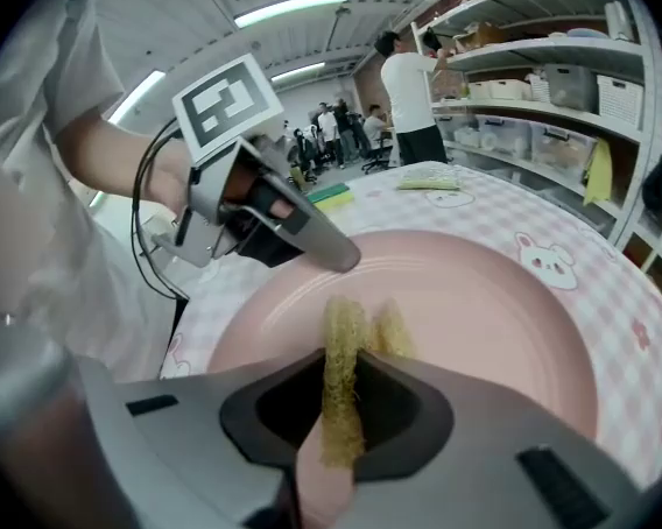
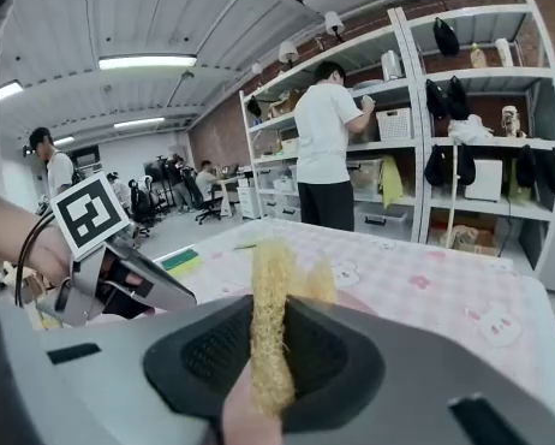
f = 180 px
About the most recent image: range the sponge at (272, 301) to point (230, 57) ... 364 cm
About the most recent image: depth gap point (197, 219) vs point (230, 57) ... 125 cm
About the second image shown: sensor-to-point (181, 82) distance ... 268 cm
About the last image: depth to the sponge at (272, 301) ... 9 cm
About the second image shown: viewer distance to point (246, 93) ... 282 cm
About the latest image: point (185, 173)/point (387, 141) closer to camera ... Point (387, 141)
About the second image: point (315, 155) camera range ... 113 cm
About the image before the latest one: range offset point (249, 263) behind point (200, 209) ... 17 cm
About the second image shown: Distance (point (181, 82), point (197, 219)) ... 282 cm
